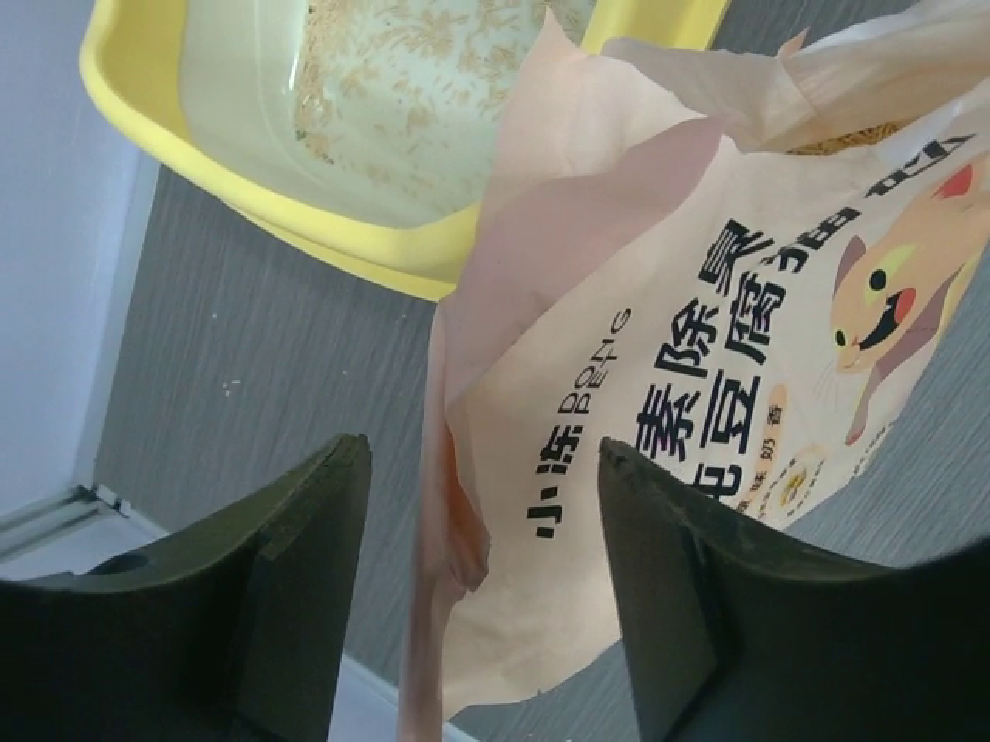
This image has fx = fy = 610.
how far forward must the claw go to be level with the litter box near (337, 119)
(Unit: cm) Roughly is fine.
approximately 30 centimeters
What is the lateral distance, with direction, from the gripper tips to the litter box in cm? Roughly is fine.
left 10 centimeters
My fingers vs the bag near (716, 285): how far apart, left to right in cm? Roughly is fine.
right 7 centimeters
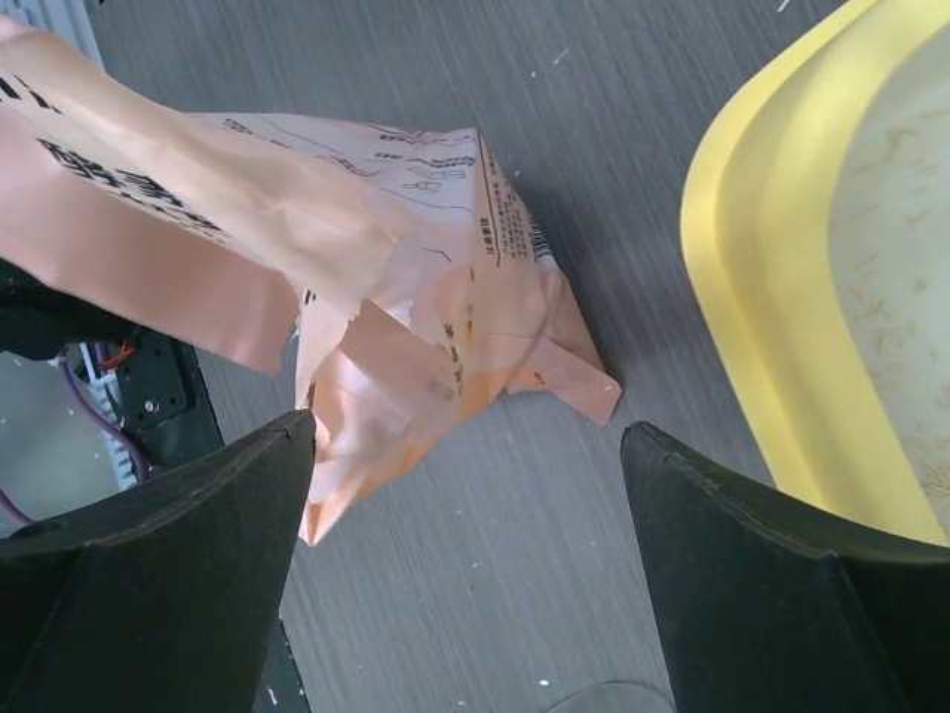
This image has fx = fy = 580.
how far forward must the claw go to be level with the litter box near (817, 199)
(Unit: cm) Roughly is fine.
approximately 4 centimeters
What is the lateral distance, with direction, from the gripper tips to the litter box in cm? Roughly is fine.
right 9 centimeters
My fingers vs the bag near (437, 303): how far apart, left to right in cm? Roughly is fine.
left 1 centimeter
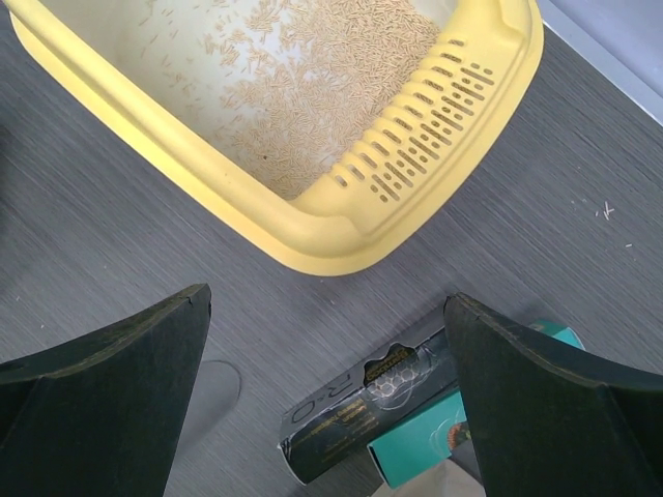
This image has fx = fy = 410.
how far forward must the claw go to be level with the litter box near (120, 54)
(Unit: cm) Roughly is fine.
approximately 30 centimeters
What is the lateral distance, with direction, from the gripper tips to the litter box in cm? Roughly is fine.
left 20 centimeters
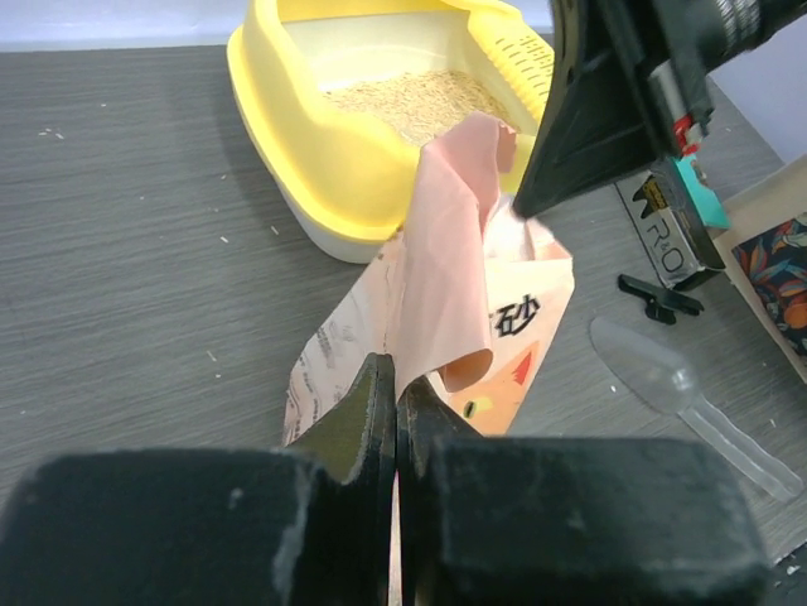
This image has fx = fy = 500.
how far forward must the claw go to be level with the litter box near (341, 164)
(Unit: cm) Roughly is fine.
approximately 22 centimeters
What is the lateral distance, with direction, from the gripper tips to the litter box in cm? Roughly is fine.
left 4 centimeters
